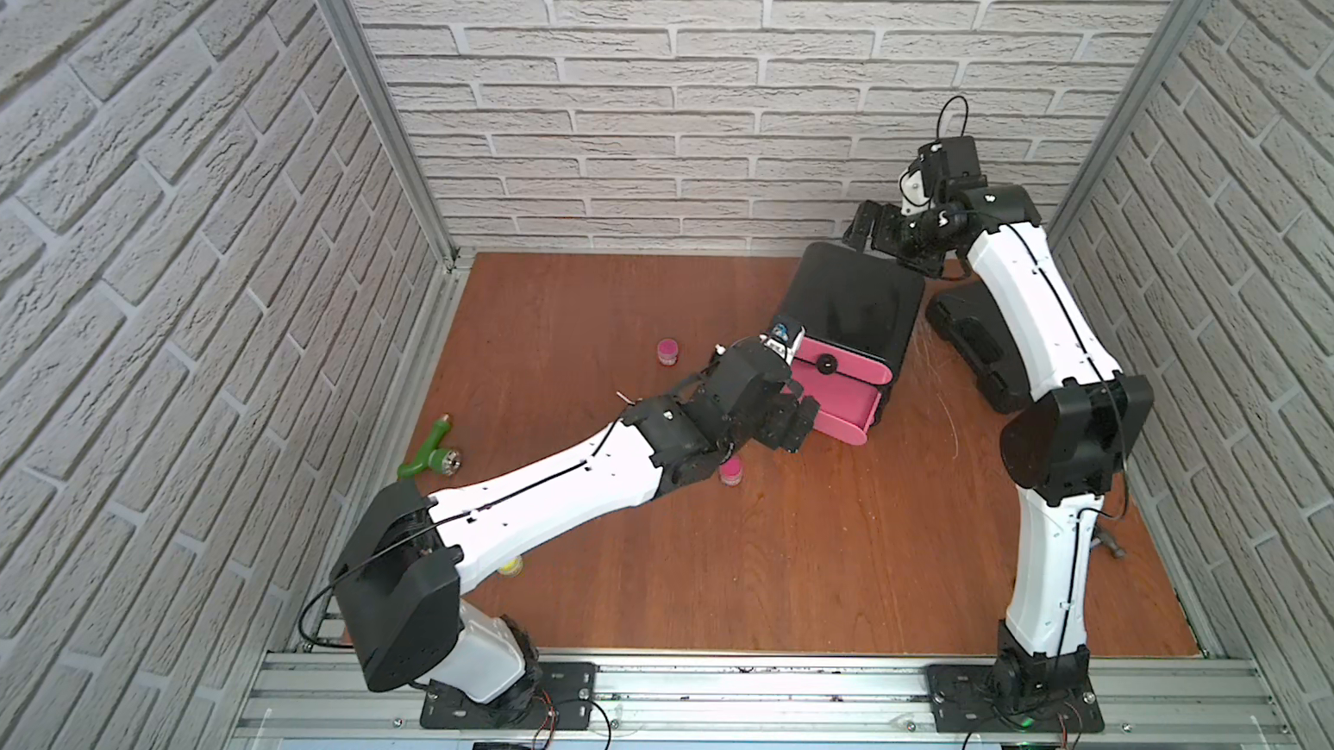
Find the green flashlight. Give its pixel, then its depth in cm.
(432, 457), 92.4 cm
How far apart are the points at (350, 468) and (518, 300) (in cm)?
38.6
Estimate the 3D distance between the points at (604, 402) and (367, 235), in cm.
46.0
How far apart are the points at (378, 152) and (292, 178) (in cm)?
23.6
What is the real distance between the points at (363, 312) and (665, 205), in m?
0.536
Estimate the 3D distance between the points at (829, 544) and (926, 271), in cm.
40.0
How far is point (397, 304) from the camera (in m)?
1.093
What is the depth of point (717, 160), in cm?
110.4
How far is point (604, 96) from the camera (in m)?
1.016
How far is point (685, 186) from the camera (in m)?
1.147
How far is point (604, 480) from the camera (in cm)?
50.9
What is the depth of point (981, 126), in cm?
105.2
